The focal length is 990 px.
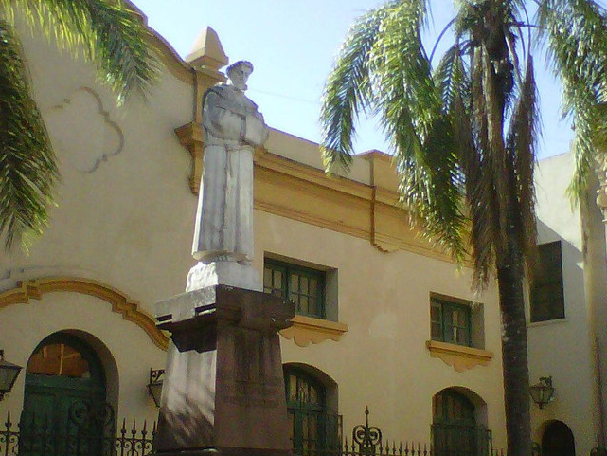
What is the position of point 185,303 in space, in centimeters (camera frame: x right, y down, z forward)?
(-96, 61, 797)

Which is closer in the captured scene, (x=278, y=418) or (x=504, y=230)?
(x=278, y=418)

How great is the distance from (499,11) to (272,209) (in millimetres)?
5658

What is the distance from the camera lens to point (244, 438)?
24.9ft

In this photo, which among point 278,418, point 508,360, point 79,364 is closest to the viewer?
point 278,418

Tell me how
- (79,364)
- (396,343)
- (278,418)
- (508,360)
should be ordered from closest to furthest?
1. (278,418)
2. (508,360)
3. (79,364)
4. (396,343)

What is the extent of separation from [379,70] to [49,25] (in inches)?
155

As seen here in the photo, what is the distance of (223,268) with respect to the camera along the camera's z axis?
26.5 feet

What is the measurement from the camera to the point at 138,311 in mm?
13872

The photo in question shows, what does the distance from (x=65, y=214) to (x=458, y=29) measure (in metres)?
5.74

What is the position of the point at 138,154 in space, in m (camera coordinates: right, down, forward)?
(-2.42, -1.08, 14.56)

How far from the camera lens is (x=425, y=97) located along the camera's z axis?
1169cm

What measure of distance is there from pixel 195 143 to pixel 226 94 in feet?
21.0

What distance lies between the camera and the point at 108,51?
31.1 ft

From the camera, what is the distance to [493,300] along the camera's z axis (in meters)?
19.9

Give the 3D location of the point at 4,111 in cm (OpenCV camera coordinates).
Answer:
(-279, -108, 927)

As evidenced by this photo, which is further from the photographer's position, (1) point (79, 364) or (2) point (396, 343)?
(2) point (396, 343)

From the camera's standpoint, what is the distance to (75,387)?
43.9ft

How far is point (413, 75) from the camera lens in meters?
11.7

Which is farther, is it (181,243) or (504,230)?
(181,243)

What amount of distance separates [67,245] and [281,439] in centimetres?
654

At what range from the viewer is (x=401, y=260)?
18.3 m

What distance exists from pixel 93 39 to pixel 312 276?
808 cm
